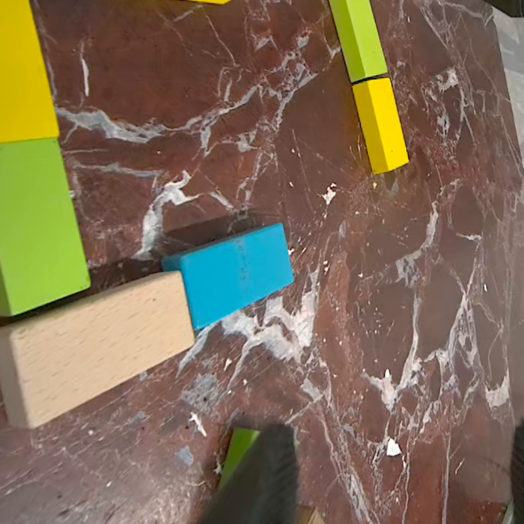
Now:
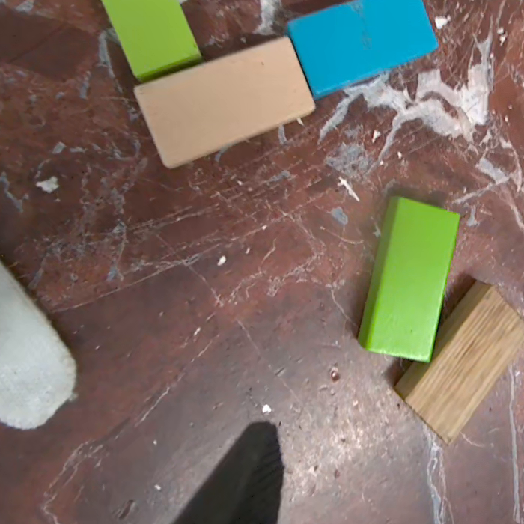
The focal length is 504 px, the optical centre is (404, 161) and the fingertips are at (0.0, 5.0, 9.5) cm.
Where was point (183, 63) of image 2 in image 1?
[71, 296]
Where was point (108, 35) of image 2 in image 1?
out of view
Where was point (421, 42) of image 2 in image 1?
[284, 279]
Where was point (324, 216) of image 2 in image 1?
[171, 459]
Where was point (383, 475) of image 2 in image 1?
out of view
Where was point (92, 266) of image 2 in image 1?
out of view
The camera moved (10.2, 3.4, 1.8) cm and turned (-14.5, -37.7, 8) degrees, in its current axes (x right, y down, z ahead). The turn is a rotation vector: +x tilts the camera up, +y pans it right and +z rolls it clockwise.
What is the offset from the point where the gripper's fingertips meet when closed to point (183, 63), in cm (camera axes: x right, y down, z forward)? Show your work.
Same point in image 1: (71, 296)
Lens distortion: small
Without the rotation = (71, 296) rotated by (14.5, 37.7, -8) degrees = (455, 166)
Parallax in x = 455 - 183 = 272 px
Pixels from centre = 455 - 404 = 51 px
Depth = (focal length * move right - pixels from centre * move ahead) / parallax = (504 * 10.2 - 51 * 1.8) / 272 = (5140.8 - 91.8) / 272 = 5049 / 272 = 18.6 cm
Right of the camera: about -8.1 cm
Down from the camera: about -3.4 cm
From the fingertips = (right, down, depth) - fingertips = (-8.1, -3.4, 18.6) - (0.0, 5.0, 9.5) = (-8.1, -8.4, 9.1) cm
Between the fingers? no
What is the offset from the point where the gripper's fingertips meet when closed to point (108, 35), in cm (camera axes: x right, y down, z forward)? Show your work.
Same point in image 1: out of view, so can't triangulate
Depth by eye: about 19.0 cm
Right of the camera: about -11.2 cm
Down from the camera: about -4.5 cm
From the fingertips = (right, down, depth) - fingertips = (-11.2, -4.5, 19.0) - (0.0, 5.0, 9.5) = (-11.2, -9.5, 9.5) cm
Between the fingers? no
